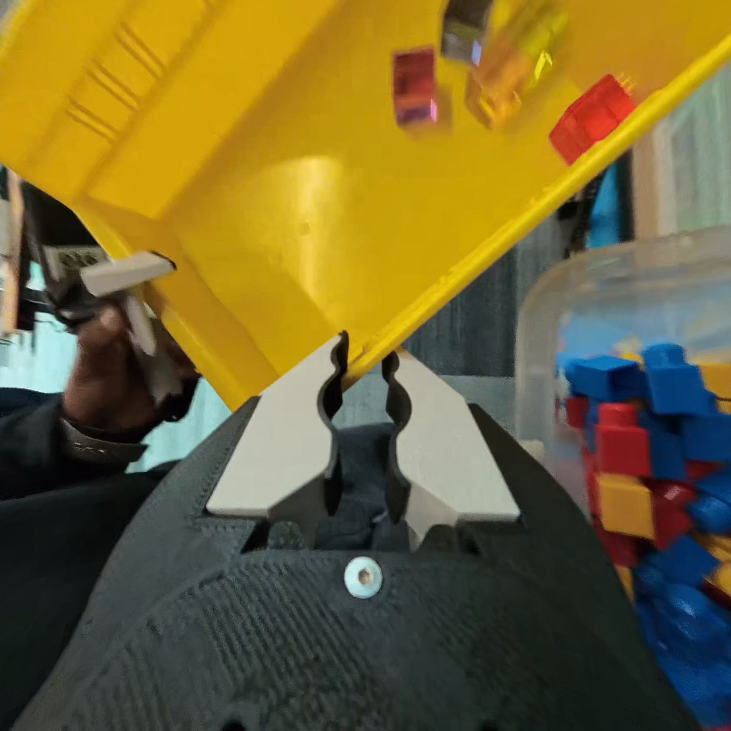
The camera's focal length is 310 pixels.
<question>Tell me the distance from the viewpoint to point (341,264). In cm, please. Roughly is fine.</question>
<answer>21 cm from the camera.</answer>
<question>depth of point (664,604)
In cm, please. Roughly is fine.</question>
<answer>Depth: 26 cm.</answer>
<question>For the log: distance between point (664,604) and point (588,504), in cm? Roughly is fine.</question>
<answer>About 9 cm.</answer>
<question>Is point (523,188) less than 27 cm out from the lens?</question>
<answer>yes</answer>
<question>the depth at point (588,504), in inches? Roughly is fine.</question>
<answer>11 in from the camera.</answer>
